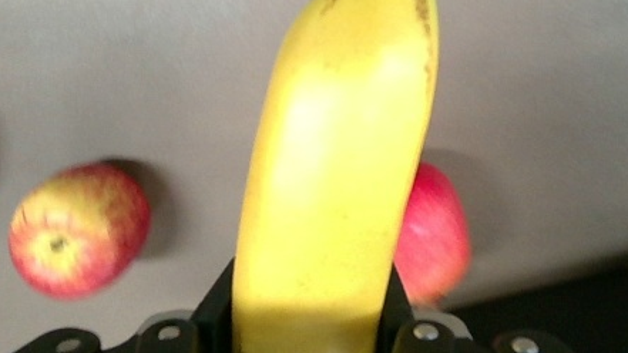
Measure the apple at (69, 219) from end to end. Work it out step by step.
Physical size ≈ 6.7 cm
Opposite edges: (37, 187), (122, 272)
Size in pixels = √((122 − 37)² + (272 − 187)²) = 120 px
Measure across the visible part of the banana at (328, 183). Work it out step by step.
Physical size ≈ 3.4 cm
Opposite edges: (250, 167), (406, 200)
Size in pixels = √((406 − 250)² + (200 − 167)²) = 159 px
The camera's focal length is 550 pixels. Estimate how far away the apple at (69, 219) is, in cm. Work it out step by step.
Distance from the camera = focal length × physical size / size in pixels = 550 × 6.7 / 120 = 30.7 cm
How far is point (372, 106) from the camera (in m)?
0.107
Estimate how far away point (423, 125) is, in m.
0.115
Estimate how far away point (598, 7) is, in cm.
31.4
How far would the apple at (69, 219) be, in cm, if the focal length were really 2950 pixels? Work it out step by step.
Distance from the camera = focal length × physical size / size in pixels = 2950 × 6.7 / 120 = 164.7 cm
